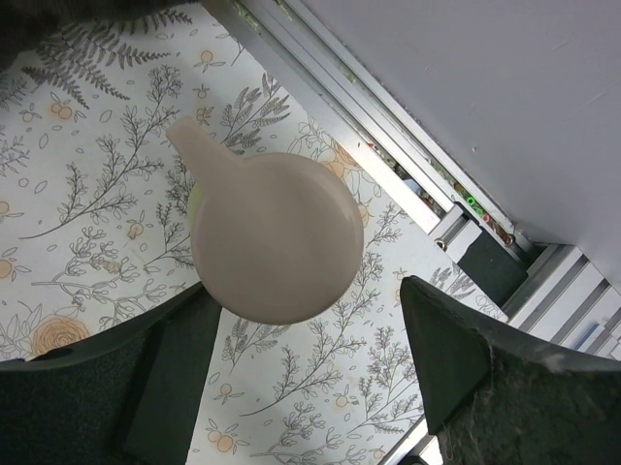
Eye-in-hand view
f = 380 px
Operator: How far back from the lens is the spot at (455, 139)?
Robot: Around 0.329 m.
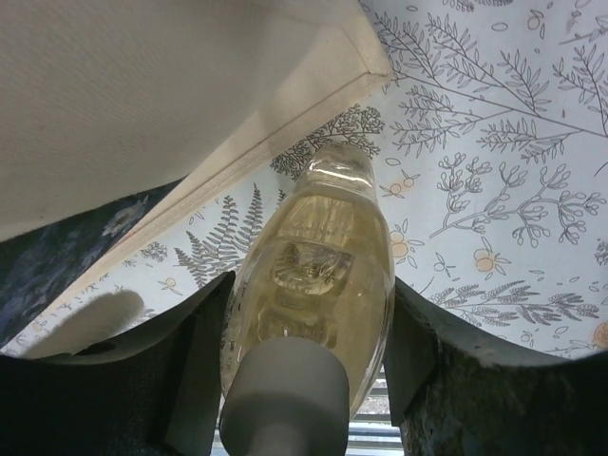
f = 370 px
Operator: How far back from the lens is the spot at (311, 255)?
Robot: Around 0.121 m.
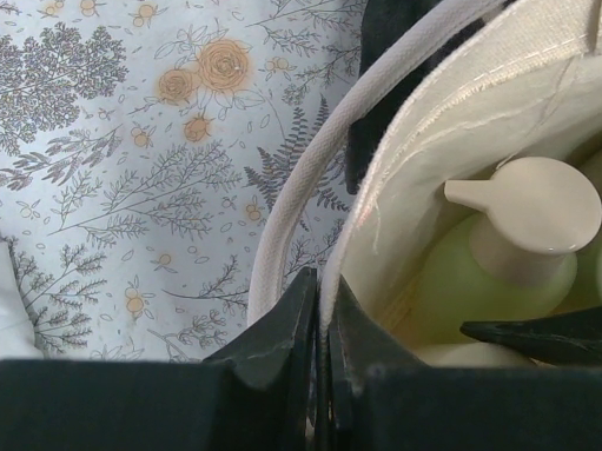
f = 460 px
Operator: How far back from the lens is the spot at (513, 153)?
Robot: Around 0.196 m.
